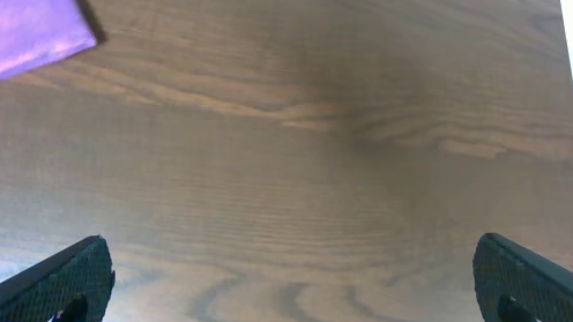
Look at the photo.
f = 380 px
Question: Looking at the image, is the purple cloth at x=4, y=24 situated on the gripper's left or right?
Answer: Left.

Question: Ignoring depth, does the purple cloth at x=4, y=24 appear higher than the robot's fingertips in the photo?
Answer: Yes.

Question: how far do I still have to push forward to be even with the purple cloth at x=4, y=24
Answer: 32.5 cm.

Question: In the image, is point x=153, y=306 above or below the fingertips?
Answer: Below.

